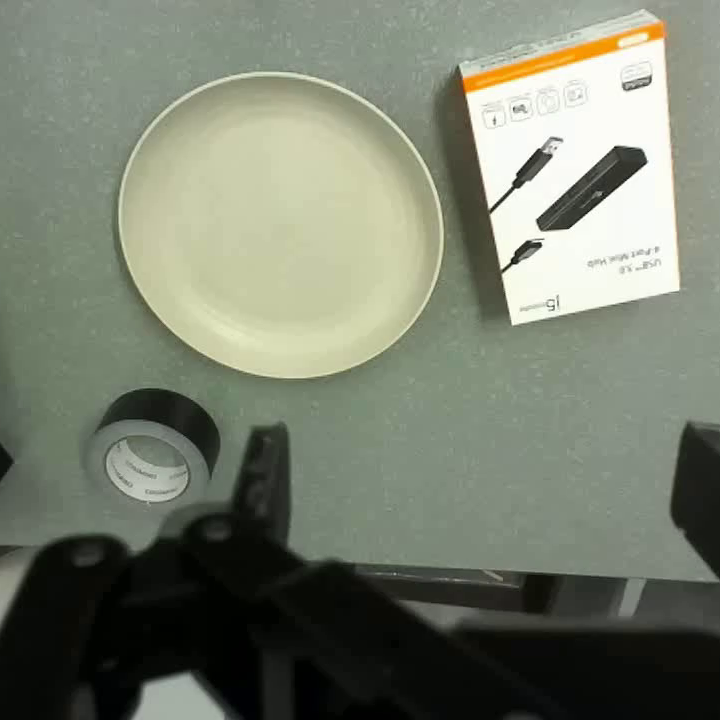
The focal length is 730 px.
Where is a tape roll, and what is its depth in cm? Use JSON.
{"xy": [163, 466], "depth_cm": 73.8}
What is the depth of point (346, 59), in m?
0.523
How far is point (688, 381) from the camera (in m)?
0.642
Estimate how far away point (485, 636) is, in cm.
9.6
